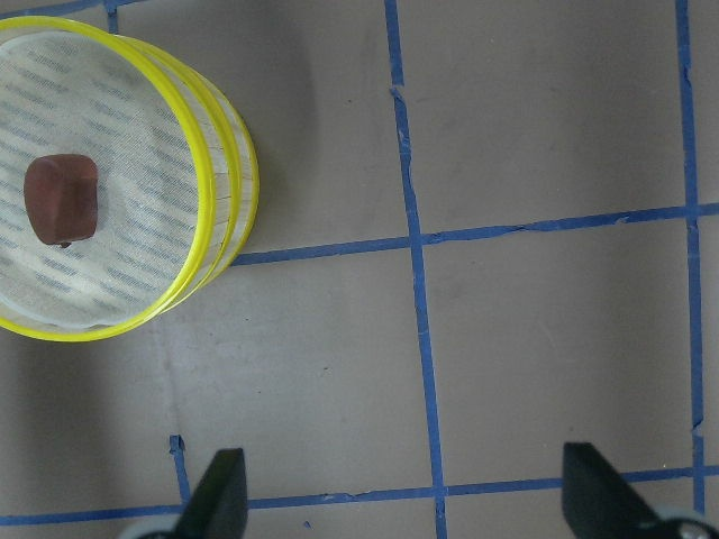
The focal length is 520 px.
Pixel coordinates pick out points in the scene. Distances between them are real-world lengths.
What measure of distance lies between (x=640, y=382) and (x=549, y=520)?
15.5 centimetres

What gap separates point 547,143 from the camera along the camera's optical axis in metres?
0.444

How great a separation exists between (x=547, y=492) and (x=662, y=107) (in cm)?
35.6

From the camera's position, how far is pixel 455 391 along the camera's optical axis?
480mm

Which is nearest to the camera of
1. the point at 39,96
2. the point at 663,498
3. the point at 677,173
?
the point at 39,96

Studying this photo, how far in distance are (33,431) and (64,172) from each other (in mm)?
304

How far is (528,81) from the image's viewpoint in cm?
43.9

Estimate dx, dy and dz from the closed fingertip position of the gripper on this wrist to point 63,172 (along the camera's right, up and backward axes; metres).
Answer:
(-0.213, 0.123, -0.191)

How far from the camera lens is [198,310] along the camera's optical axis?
48.6 cm

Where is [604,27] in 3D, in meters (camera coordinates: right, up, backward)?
(0.200, 0.200, -0.429)

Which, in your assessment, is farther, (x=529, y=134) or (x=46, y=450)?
(x=46, y=450)

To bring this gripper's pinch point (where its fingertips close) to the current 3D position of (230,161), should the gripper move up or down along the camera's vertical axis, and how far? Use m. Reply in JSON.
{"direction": "up", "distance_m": 0.140}

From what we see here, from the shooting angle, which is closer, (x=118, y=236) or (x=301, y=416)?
(x=118, y=236)

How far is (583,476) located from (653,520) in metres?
0.021

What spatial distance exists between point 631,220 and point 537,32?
0.178m

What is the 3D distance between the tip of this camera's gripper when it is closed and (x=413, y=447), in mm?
349

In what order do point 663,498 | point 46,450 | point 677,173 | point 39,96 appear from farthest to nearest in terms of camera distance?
point 46,450 > point 663,498 > point 677,173 > point 39,96

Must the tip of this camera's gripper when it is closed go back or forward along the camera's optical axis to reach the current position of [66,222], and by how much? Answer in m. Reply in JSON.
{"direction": "forward", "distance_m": 0.200}

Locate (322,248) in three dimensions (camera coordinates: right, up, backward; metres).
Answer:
(-0.035, 0.019, -0.471)

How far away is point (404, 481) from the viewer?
49.5 centimetres

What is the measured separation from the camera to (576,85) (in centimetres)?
43.6

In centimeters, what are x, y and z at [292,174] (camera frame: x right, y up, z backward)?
(-6.1, 8.4, -46.4)

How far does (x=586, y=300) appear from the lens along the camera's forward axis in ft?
1.509

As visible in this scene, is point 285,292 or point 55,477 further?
point 55,477

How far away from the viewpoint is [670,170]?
0.440 metres

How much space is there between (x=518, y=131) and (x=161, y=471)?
1.507ft

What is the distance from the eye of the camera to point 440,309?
1.544 feet
